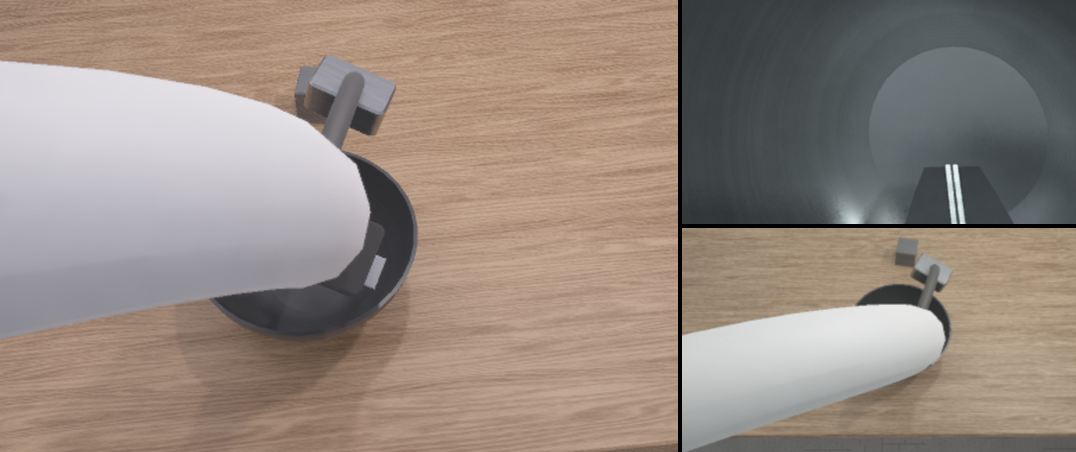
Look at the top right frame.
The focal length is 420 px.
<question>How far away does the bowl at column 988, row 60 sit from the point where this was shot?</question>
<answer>16.4 cm</answer>
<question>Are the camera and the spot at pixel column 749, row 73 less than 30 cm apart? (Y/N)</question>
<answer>Y</answer>
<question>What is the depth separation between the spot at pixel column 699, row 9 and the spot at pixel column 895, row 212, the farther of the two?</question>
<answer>5.1 cm</answer>
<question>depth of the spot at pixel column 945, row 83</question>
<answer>17.1 cm</answer>
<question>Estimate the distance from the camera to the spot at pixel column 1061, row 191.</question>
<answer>16.0 cm</answer>
